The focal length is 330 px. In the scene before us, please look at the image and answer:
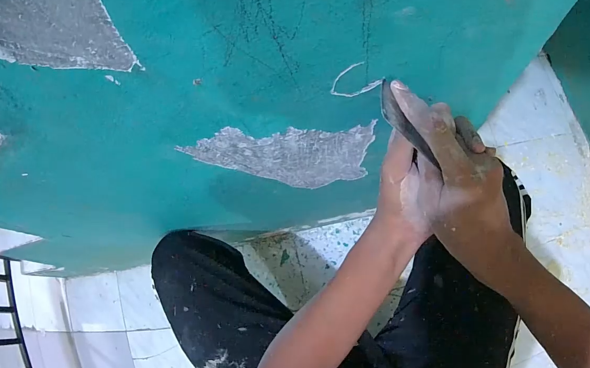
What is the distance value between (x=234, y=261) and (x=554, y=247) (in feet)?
2.68

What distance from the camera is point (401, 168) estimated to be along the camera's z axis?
0.25 meters

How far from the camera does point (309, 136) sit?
0.30 meters

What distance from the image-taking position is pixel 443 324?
36.6 cm

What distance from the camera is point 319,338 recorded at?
11.50 inches

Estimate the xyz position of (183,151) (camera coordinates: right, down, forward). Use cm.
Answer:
(-9.8, -2.8, 26.9)

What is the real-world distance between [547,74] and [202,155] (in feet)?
3.54

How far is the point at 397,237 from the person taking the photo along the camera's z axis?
0.28 m

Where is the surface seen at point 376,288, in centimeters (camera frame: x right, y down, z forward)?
(7.6, 10.1, 29.5)

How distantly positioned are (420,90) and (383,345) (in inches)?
13.50

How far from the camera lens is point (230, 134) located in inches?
10.48

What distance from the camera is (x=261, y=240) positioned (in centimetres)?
83.9

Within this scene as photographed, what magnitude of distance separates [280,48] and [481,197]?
0.543 feet

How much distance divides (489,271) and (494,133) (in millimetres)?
727

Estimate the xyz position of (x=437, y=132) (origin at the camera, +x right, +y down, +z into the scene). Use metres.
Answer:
(0.090, -0.034, 0.193)

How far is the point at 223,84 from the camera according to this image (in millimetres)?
196

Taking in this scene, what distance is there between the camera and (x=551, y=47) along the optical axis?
76.5 cm
